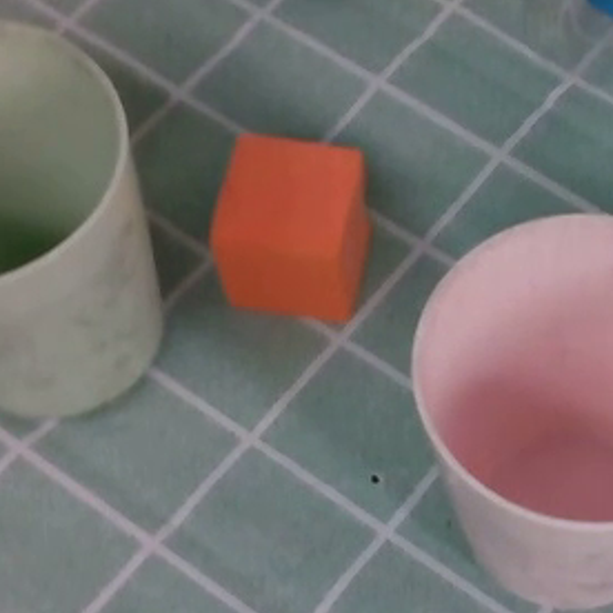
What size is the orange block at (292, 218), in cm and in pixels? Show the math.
Actual size ≈ 5.0 cm
Edges: (280, 311), (303, 142)
Size in the image = √((303 - 280)² + (311 - 142)²) = 171 px
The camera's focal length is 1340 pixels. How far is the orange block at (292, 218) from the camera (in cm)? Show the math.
Distance from the camera = focal length × actual size / size in the image = 1340 × 5.0 / 171 = 39.2 cm
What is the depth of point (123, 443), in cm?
38.7
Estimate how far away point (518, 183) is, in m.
0.431
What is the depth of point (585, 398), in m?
0.373
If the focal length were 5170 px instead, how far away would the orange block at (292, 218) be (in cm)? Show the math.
Distance from the camera = focal length × actual size / size in the image = 5170 × 5.0 / 171 = 151.2 cm
